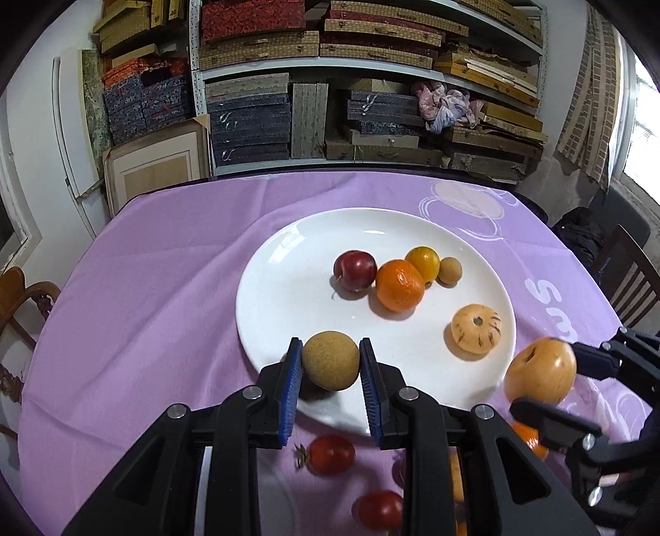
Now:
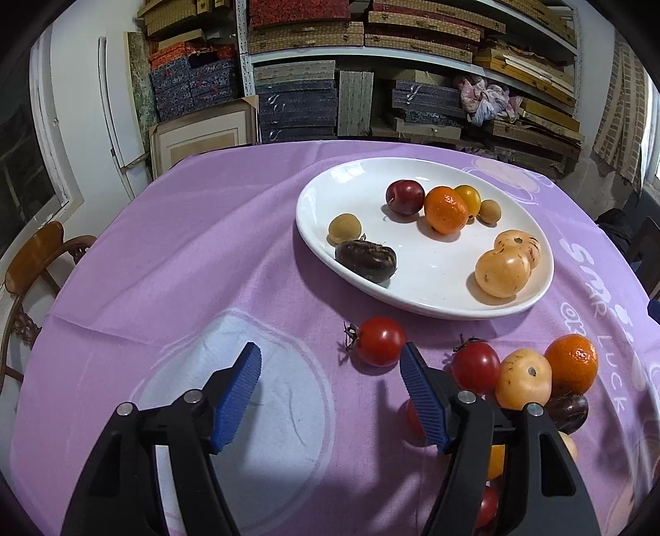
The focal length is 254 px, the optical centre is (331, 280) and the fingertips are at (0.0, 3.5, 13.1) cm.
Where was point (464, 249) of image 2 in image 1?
[421, 329]
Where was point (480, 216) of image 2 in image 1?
[439, 277]
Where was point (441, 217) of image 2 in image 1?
[394, 300]
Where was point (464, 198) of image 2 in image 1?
[420, 267]
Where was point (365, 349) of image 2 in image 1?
[317, 465]
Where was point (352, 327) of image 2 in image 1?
[302, 449]
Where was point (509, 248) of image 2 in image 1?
[468, 336]
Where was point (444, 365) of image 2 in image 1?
[395, 463]
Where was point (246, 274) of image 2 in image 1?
[197, 377]
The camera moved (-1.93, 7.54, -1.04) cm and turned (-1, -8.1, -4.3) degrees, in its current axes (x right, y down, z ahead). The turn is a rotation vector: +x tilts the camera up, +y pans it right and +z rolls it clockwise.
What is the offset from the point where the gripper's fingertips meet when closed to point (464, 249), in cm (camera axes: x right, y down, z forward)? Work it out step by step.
Same point in image 1: (421, 329)
Lens distortion: too large to triangulate
Depth by eye ≈ 21.8 cm
Right of the camera ≈ 12.8 cm
Down from the camera ≈ -3.0 cm
From the fingertips = (right, down, depth) - fingertips = (12.8, -3.0, 21.8) - (0.0, 3.5, 13.1) = (12.8, -6.5, 8.7) cm
Between the fingers? no
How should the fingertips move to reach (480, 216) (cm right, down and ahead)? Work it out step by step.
Same point in image 1: (439, 277)
Lens distortion: too large to triangulate
Depth by eye ≈ 24.7 cm
Right of the camera ≈ 17.0 cm
Down from the camera ≈ -7.4 cm
From the fingertips = (right, down, depth) - fingertips = (17.0, -7.4, 24.7) - (0.0, 3.5, 13.1) = (17.0, -10.9, 11.6) cm
Between the fingers? no
